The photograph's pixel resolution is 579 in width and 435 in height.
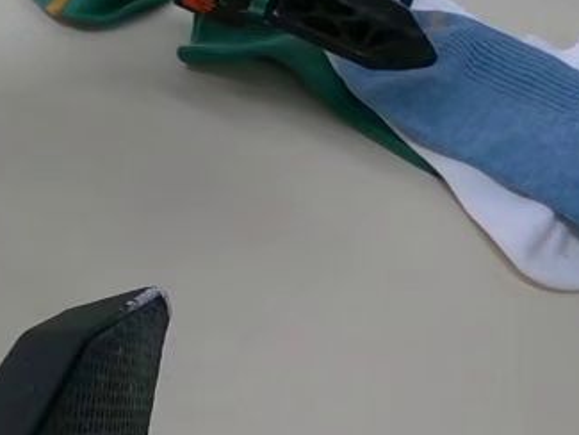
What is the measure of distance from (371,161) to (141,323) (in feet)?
0.644

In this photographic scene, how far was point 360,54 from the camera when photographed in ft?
0.938

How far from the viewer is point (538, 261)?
24.1cm

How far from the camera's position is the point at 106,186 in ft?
0.852

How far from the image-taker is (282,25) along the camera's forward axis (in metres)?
0.275

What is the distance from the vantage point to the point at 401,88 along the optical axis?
0.299 meters

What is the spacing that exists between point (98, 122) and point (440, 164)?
0.138 m

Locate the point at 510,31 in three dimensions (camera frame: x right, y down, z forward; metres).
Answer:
(0.115, -0.097, 0.356)

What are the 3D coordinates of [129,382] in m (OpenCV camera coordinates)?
(-0.020, 0.021, 0.088)

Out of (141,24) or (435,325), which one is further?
(141,24)

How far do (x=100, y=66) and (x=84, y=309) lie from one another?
0.245 metres

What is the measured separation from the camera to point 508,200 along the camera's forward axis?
0.259m

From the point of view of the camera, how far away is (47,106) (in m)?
0.292

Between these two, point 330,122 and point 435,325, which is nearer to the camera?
point 435,325

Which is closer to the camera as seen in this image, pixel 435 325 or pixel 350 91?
pixel 435 325

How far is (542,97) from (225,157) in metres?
0.137

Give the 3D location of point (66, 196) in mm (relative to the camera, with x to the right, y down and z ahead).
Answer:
(-79, -7, 255)

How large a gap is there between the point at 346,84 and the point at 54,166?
125 millimetres

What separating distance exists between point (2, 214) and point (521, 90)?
8.30 inches

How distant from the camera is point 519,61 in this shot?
0.306 metres

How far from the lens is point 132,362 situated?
0.090m
